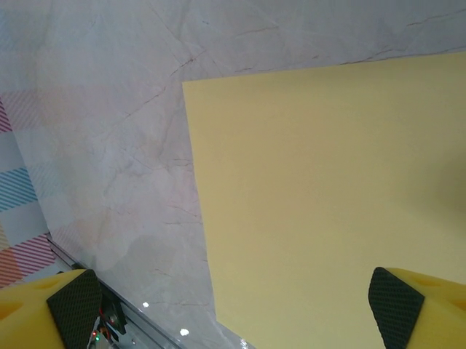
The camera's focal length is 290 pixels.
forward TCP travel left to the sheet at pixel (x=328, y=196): 5.0 cm.
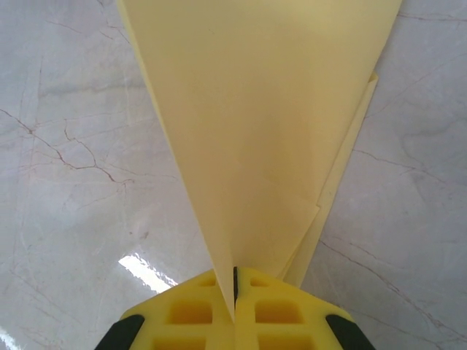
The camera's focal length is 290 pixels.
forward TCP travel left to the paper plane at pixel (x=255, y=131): 3.3 cm.
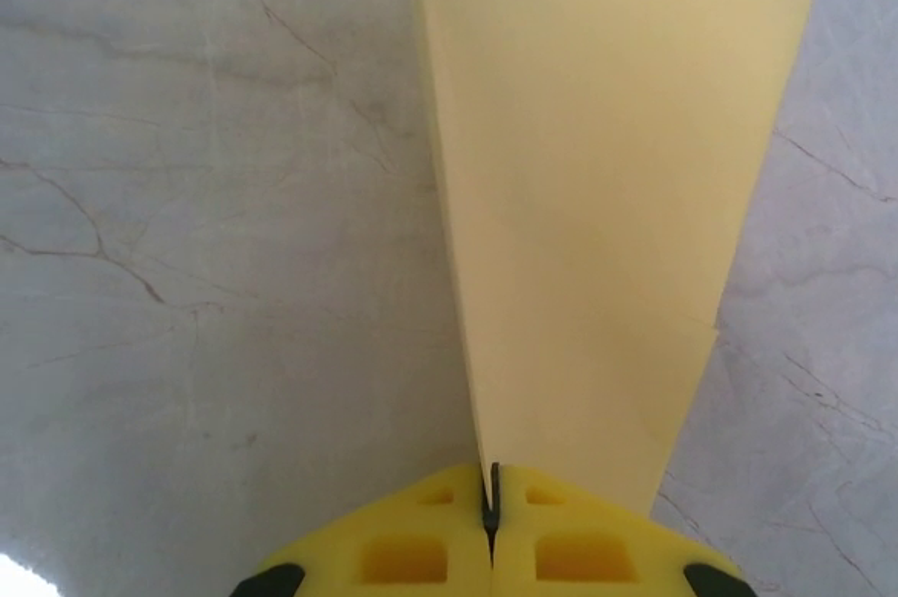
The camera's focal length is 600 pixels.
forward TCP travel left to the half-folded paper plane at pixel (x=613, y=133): 5.9 cm.
